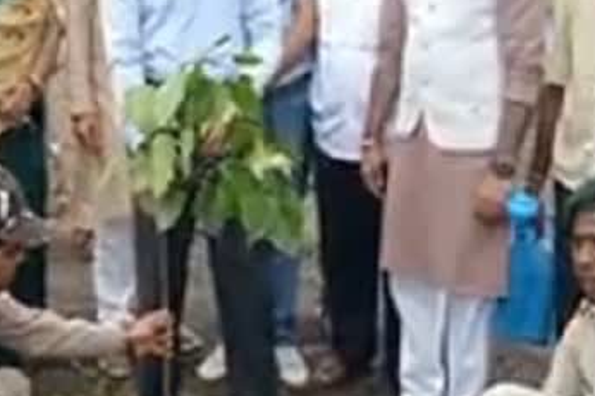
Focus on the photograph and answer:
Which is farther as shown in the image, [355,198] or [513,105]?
[355,198]

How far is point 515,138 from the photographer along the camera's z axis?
5006mm

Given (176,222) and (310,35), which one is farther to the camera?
(310,35)

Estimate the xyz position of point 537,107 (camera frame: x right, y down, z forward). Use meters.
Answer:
(0.75, -0.28, 5.17)

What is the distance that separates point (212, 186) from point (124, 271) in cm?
174

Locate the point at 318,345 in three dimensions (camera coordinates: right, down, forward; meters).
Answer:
(0.08, 0.56, 6.30)

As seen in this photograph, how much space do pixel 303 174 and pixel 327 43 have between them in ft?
1.73

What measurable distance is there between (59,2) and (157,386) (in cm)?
160

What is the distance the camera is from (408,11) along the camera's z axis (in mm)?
5154

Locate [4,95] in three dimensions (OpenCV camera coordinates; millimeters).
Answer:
(-1023, -357, 5629)

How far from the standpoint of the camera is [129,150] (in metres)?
4.64

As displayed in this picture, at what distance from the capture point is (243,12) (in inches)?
194

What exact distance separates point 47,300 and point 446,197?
2092mm

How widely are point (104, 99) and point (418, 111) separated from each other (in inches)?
44.3

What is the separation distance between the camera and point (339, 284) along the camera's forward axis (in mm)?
5903

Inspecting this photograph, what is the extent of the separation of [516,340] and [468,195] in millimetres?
1134

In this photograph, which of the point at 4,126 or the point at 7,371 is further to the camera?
the point at 4,126

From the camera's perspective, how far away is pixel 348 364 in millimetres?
5956

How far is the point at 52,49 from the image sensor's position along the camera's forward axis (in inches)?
228

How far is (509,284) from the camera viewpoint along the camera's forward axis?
533cm

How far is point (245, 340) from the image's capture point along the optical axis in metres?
4.84
